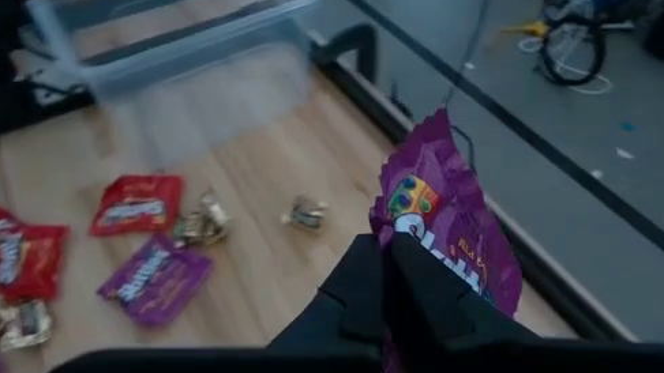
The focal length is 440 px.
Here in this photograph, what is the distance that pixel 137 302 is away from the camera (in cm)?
38.1

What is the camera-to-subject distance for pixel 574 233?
1443mm

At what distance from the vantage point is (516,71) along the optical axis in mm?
1974

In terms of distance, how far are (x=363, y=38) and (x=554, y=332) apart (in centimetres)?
41.7

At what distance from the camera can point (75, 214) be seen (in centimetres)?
44.9

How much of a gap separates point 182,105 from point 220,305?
19.9 cm

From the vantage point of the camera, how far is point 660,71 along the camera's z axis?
77.98 inches

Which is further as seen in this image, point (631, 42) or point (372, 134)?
point (631, 42)

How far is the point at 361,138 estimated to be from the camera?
52.2 centimetres

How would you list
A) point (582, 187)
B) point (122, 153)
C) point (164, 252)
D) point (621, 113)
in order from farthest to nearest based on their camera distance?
point (621, 113)
point (582, 187)
point (122, 153)
point (164, 252)

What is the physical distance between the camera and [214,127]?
0.492 metres

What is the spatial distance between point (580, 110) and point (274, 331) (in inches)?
72.28

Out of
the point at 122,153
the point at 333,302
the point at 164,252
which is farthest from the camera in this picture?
the point at 122,153

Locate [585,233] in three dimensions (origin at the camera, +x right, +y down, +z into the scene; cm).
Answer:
(82.2, 15.3, 144.3)

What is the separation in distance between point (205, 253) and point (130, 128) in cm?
14.3

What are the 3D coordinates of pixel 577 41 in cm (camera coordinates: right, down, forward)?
(113.9, -67.4, 204.5)

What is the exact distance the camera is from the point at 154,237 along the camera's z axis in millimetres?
430

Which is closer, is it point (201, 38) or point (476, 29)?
point (201, 38)

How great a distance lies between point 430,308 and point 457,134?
5.686 ft

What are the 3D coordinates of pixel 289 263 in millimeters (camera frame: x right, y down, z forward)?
(-40, 72, 417)

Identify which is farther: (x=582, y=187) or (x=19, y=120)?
(x=582, y=187)

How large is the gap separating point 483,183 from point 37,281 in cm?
143.1

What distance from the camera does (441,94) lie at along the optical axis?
1.873 meters
